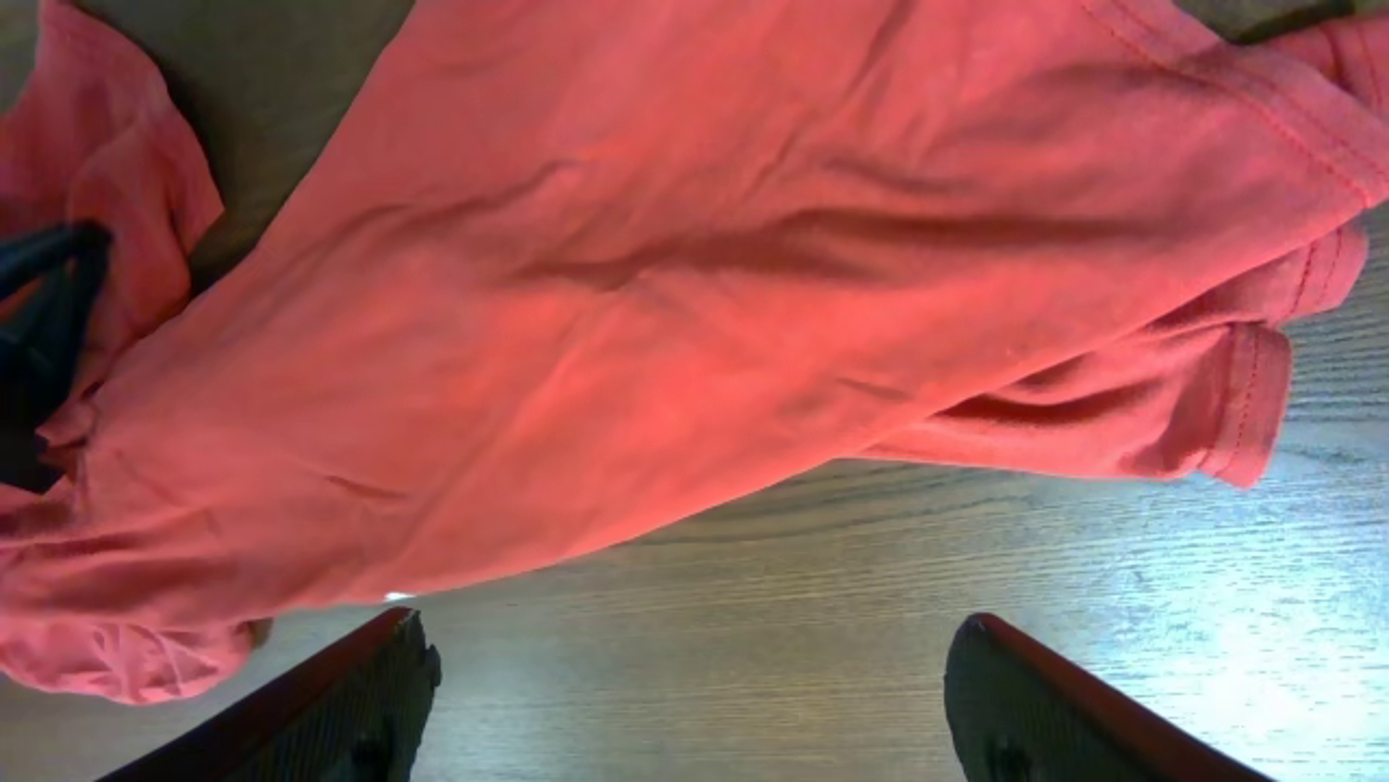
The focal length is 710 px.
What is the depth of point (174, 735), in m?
0.391
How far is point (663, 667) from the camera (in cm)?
30.4
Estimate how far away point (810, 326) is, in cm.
25.1
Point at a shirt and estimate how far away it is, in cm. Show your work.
Pixel: (717, 283)
Edges: (83, 351), (1290, 351)
Apparent size = 1290 - 83 = 1207 px
Physical size ≈ 47.5 cm
Depth = focal length * physical size / apparent size = 710 * 47.5 / 1207 = 27.9 cm
